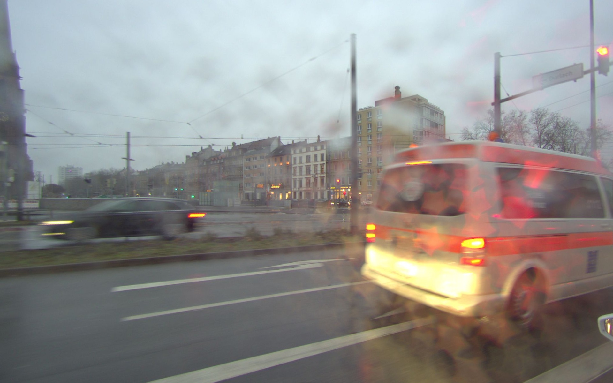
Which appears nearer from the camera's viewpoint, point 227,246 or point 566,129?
point 227,246

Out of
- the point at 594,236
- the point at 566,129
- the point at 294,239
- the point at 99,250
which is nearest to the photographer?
the point at 594,236

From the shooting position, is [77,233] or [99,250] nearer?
[99,250]

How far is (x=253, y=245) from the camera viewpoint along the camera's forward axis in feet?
26.1

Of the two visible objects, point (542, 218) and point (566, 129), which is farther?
point (566, 129)

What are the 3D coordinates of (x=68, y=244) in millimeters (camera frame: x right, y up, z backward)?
(-6530, -1316, -8556)

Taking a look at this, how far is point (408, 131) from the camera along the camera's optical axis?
70.3 metres

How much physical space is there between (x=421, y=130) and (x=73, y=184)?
2605 inches

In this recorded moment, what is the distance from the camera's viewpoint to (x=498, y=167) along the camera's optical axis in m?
3.51

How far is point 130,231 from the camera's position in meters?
10.3

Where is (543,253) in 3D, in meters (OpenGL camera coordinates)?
(2.63, -0.65, -3.52)

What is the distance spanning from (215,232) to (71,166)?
951 inches

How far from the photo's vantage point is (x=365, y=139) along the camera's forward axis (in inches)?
3063

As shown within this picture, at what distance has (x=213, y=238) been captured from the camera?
32.0 feet

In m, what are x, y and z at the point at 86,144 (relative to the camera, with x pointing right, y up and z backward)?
(-19.23, 4.11, -27.18)

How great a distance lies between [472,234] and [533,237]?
844 millimetres

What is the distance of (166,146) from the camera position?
53083 millimetres

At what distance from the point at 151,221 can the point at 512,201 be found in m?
10.4

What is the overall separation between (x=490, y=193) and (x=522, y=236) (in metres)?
0.54

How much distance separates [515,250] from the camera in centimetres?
336

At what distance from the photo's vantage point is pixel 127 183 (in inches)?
1141

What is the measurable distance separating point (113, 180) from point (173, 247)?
27.8 meters

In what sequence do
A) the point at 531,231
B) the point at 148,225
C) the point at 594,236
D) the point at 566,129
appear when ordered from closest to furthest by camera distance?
the point at 531,231, the point at 594,236, the point at 148,225, the point at 566,129
